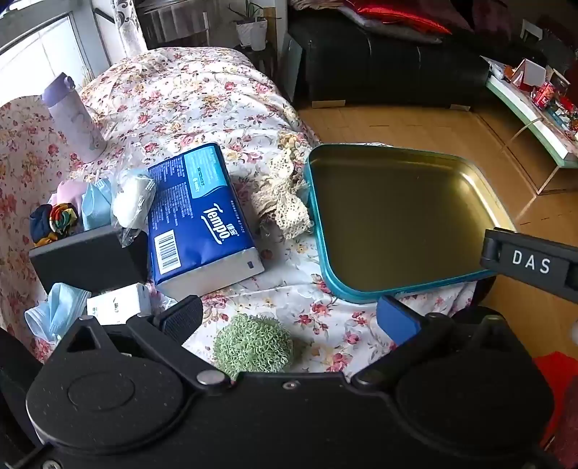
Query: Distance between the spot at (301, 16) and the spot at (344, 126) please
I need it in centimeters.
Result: They're about 59.9 centimeters apart.
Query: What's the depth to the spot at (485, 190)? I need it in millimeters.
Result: Roughly 345 millimeters from the viewpoint.
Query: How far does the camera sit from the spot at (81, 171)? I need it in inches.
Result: Roughly 14.9 inches.
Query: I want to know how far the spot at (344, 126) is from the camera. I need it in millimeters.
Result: Roughly 1022 millimeters from the viewpoint.
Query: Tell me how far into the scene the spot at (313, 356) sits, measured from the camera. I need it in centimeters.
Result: About 22.7 centimeters.
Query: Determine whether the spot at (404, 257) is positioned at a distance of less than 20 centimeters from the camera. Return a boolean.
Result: False
